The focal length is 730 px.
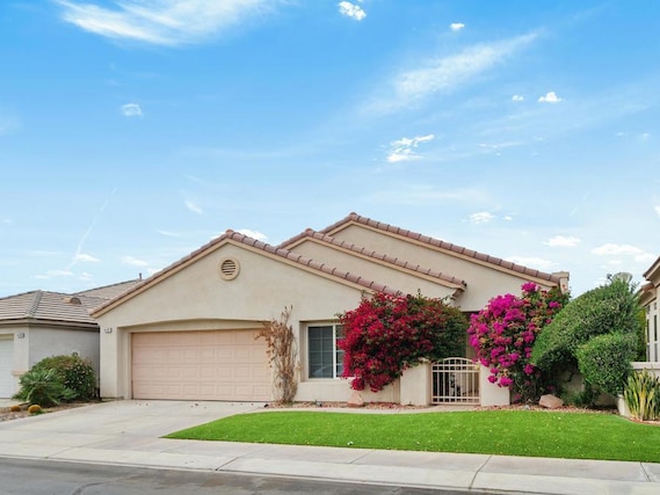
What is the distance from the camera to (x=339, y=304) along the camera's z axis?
65.7 feet

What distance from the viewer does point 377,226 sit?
90.8 ft

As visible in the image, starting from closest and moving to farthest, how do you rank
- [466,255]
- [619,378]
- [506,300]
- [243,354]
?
[619,378]
[506,300]
[243,354]
[466,255]

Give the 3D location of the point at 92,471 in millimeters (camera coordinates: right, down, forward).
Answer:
(-3948, 3718, 12054)

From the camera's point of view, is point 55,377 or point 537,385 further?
point 55,377

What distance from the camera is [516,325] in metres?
17.2

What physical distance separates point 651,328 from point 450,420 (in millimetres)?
15390

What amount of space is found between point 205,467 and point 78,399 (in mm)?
12122

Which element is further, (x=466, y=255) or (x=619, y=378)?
(x=466, y=255)

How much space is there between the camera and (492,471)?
1092cm

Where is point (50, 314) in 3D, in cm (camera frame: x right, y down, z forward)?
(-955, 230, 2481)

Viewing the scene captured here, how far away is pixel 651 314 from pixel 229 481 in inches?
825

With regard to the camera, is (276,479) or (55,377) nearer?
(276,479)

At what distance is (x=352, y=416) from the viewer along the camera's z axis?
16.2 m

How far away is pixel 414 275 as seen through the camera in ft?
77.1

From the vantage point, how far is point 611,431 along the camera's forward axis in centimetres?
1287

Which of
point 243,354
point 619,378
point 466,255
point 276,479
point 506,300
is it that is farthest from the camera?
point 466,255

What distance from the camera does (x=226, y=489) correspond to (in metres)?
10.3

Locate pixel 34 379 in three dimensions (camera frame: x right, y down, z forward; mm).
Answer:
(-8690, 3886, 21324)

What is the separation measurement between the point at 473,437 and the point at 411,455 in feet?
4.62

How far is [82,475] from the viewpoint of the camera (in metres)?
11.6

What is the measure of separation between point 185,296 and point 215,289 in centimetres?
108

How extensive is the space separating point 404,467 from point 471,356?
457 inches
